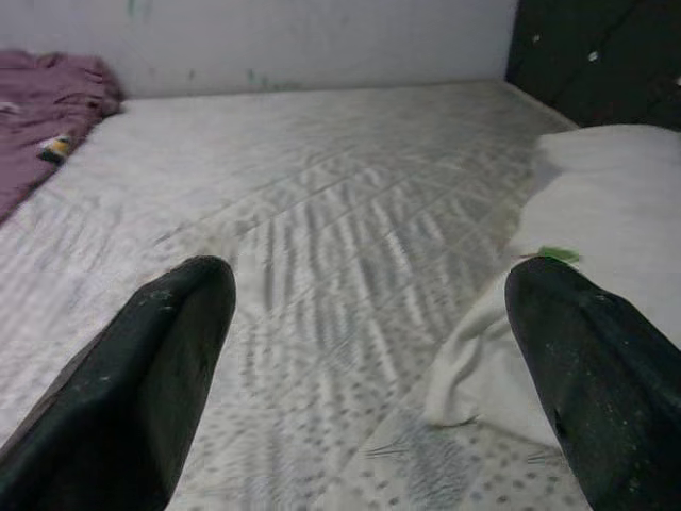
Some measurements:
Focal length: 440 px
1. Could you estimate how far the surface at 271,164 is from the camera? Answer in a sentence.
That's 945 millimetres.
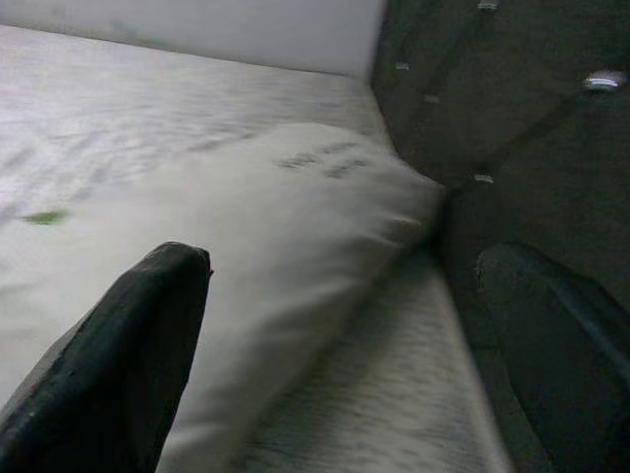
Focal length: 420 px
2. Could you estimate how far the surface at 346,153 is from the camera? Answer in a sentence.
That's 587 millimetres.
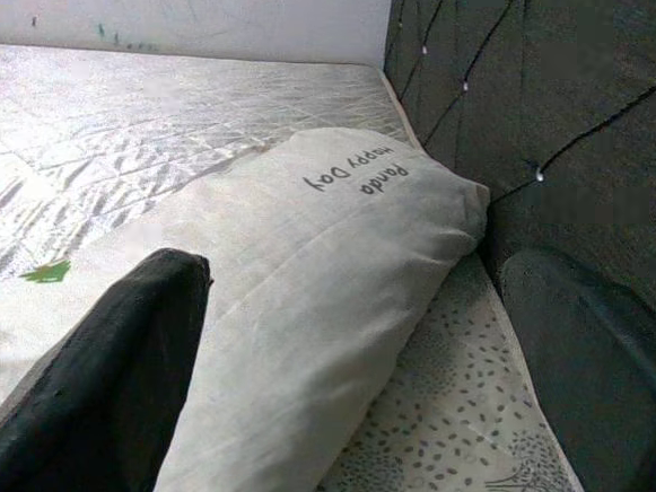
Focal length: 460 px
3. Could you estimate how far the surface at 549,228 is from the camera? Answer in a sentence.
That's 493 millimetres.
